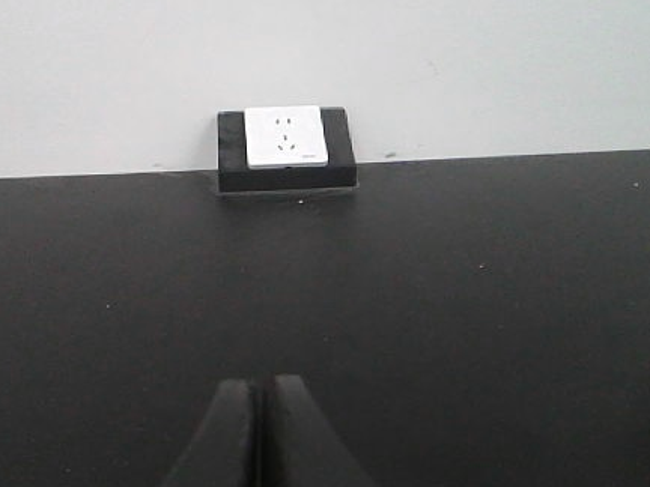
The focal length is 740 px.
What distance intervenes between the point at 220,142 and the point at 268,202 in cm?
9.9

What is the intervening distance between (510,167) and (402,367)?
0.46 metres

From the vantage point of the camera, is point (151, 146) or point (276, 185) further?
point (151, 146)

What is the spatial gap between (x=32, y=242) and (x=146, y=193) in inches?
6.14

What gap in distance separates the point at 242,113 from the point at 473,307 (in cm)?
38.9

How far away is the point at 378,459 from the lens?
386 mm

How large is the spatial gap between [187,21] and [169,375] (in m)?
0.47

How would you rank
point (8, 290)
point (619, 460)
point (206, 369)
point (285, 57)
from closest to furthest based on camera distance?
1. point (619, 460)
2. point (206, 369)
3. point (8, 290)
4. point (285, 57)

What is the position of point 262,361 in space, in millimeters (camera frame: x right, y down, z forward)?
(-40, 76, 471)

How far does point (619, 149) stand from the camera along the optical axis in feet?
3.03

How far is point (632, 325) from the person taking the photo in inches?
20.52

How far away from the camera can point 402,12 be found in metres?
0.82

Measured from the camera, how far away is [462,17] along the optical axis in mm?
833

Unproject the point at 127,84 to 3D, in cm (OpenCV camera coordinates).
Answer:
(-22.1, -17.8, 80.8)

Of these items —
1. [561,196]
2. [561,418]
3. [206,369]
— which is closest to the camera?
[561,418]

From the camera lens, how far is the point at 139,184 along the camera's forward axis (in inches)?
31.64

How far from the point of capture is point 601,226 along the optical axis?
0.69 meters

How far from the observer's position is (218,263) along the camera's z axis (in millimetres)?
612

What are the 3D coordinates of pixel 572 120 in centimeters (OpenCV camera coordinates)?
(29.0, -14.5, 90.1)

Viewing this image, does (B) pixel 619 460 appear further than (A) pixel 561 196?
No

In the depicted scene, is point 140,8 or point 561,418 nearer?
point 561,418

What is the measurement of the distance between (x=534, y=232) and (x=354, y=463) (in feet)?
2.03

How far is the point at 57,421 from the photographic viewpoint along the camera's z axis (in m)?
0.41
